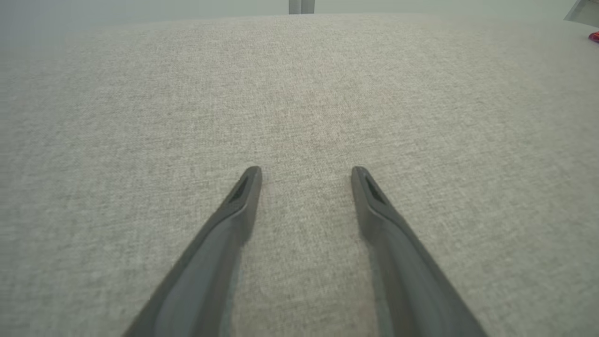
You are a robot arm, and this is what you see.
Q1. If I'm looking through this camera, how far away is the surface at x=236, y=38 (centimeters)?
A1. Approx. 19.8 centimeters.

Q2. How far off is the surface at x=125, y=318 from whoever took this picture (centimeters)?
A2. Approx. 6.8 centimeters.

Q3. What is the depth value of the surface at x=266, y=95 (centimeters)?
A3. Approx. 13.9 centimeters.

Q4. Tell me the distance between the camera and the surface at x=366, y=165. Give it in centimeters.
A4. Approx. 10.7 centimeters.

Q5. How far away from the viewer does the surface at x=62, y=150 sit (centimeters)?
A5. Approx. 10.8 centimeters.

